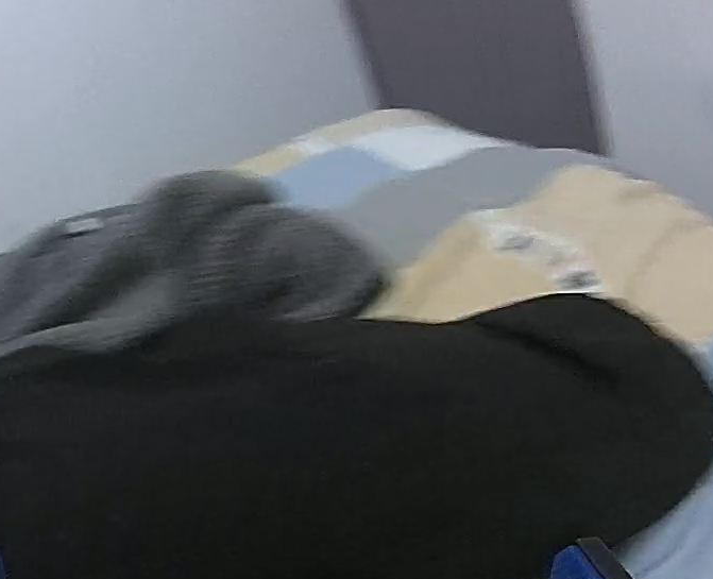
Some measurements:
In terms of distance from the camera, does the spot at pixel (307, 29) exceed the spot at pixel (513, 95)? Yes
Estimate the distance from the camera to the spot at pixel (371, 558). About 204 mm
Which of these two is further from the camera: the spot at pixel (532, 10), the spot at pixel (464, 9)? The spot at pixel (464, 9)
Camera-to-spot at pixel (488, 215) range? About 492 mm
